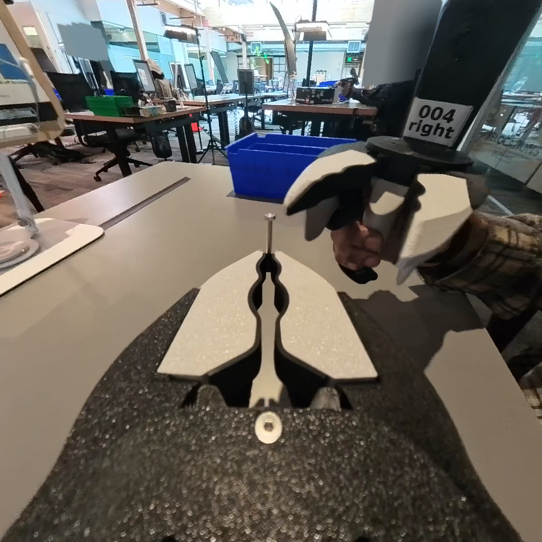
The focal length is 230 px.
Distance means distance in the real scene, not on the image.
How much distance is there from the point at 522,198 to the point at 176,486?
362.4cm

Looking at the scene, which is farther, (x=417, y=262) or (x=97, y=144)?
(x=97, y=144)

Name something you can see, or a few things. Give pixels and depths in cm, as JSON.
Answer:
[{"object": "blue bin", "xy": [264, 173], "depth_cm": 50.0}, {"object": "grey table", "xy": [123, 264], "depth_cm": 33.8}]

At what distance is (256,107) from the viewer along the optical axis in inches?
190.82

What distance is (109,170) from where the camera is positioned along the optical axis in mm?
3059

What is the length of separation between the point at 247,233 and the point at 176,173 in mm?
425

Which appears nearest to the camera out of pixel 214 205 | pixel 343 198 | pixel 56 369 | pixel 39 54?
pixel 343 198

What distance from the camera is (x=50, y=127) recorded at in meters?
0.339

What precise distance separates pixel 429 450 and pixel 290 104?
188.0 centimetres

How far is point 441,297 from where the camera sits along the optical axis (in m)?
0.293

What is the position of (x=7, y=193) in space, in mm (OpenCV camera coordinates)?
(-2743, -806, 2367)

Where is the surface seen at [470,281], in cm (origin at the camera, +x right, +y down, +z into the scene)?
(21.0, 1.1, 24.0)

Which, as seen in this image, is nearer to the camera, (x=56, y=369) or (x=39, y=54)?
(x=56, y=369)

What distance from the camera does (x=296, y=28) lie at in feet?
6.658

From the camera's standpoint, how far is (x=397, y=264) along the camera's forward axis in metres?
0.099

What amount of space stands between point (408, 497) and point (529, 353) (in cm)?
39.4

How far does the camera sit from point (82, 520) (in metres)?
0.037

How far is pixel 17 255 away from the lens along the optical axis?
33.2cm
